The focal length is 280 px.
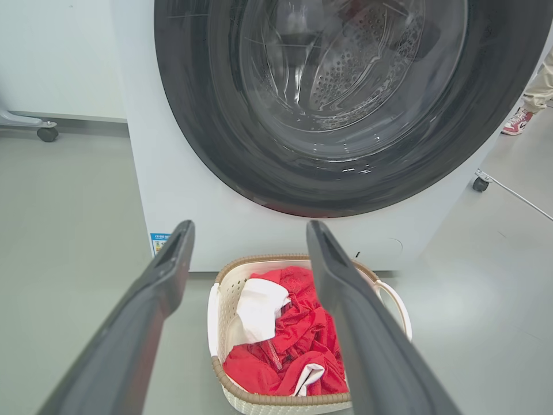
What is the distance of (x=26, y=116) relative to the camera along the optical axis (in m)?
1.131

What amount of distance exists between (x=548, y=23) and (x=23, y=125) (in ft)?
5.124

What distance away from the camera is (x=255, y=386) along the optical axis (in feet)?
1.314

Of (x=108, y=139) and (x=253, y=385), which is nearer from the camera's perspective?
(x=253, y=385)

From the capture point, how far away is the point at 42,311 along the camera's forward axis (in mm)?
512

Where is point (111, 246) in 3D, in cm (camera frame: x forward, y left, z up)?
(68.4, 42.6, -10.1)

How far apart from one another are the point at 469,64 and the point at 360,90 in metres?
0.145

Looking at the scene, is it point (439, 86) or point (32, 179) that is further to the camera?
point (32, 179)

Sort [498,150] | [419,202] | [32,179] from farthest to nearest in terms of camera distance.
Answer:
[498,150] → [32,179] → [419,202]

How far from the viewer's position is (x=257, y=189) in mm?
460

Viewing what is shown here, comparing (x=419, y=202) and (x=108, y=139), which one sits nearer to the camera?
(x=419, y=202)

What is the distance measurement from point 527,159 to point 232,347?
198.1 cm

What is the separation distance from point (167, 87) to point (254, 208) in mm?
246

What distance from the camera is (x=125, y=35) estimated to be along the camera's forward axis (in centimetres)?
33.4

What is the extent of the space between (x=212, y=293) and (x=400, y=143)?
1.271ft

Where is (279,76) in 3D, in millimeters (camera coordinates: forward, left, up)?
(424, -5, 193)

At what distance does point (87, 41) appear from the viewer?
99.1 cm

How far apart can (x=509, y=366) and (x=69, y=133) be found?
1659mm

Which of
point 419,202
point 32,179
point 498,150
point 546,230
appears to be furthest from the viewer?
point 498,150

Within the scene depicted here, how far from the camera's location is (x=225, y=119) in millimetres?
400

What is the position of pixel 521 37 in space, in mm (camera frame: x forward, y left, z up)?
(376, -311, 217)

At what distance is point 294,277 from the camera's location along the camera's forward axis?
500mm

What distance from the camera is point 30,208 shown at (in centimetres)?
73.8
